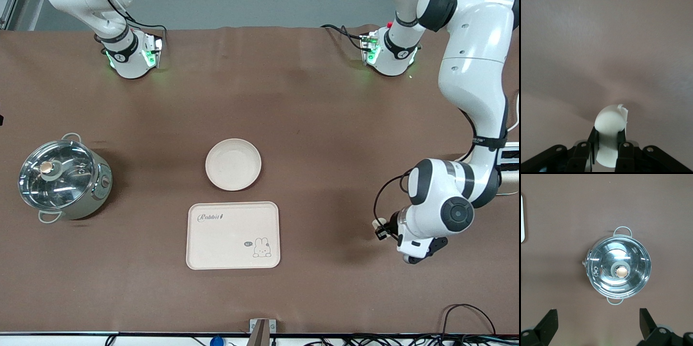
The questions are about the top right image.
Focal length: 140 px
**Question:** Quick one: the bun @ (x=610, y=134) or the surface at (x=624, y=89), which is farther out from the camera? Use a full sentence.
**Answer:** Ranking the surface at (x=624, y=89) and the bun @ (x=610, y=134) by depth, the farther comes out as the surface at (x=624, y=89).

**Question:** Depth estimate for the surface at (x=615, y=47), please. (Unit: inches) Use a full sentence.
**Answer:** In camera coordinates, the surface at (x=615, y=47) has a depth of 7.7 inches.

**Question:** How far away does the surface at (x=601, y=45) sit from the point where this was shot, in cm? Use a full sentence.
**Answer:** The distance between the lens and the surface at (x=601, y=45) is 19.7 centimeters.

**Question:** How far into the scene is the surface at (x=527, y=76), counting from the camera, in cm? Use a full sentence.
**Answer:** Measured from the camera, the surface at (x=527, y=76) is 21.8 centimeters away.

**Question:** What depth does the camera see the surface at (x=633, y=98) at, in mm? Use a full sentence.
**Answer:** Along the camera's viewing axis, the surface at (x=633, y=98) is 213 millimeters out.

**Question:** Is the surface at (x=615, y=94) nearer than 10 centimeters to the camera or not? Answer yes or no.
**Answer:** no

